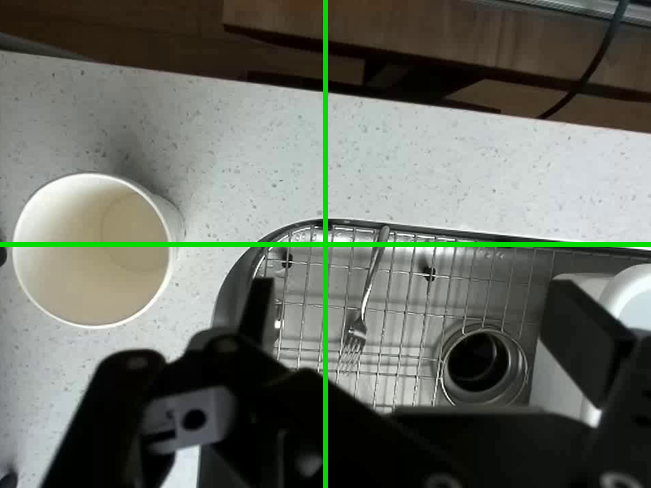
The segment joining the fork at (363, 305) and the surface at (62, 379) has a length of 0.36 m.
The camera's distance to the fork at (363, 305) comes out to 0.64 m.
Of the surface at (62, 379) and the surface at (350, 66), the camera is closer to the surface at (62, 379).
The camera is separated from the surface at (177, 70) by 1.23 m.
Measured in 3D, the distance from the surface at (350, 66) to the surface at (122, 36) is 0.57 m.
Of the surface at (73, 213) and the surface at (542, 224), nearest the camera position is the surface at (73, 213).
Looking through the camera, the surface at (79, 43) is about 1.20 m away.
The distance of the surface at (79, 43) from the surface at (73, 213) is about 1.09 m.
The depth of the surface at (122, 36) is 1.21 m.
